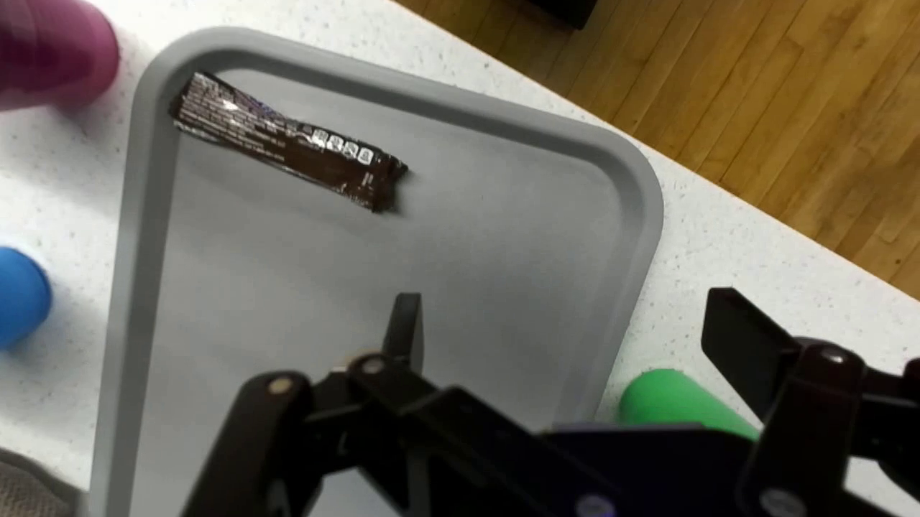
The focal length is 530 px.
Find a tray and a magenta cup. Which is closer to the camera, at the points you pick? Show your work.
Tray: pixel (263, 270), depth ≈ 32.1 cm
Magenta cup: pixel (59, 45), depth ≈ 24.0 cm
Comparison: 24.0 < 32.1
Closer to the camera: magenta cup
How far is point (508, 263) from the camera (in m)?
0.327
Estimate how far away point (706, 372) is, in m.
0.350
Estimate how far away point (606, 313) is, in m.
0.327
